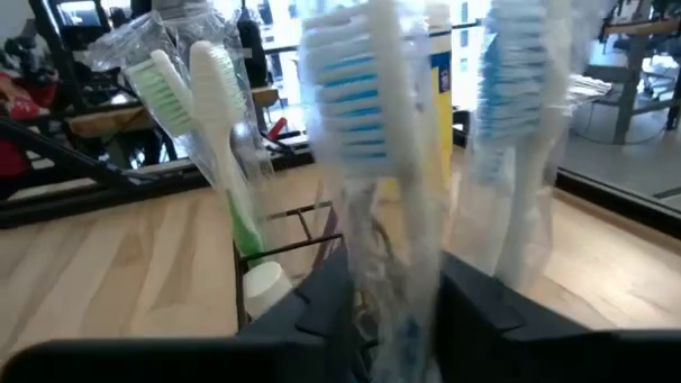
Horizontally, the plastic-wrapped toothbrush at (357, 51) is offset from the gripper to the left.
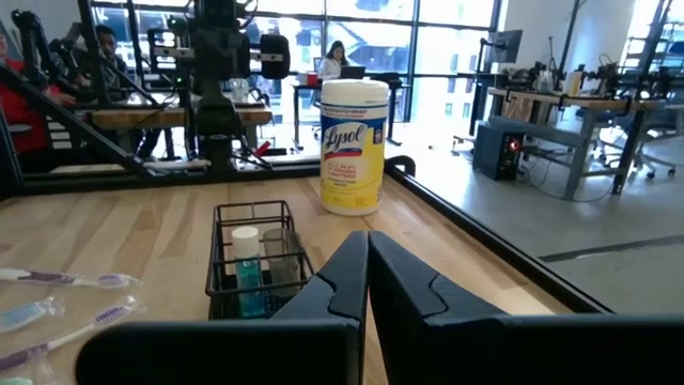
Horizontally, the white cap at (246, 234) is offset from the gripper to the left.
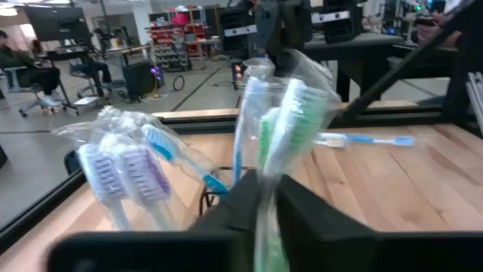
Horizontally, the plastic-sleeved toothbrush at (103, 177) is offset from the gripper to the left.
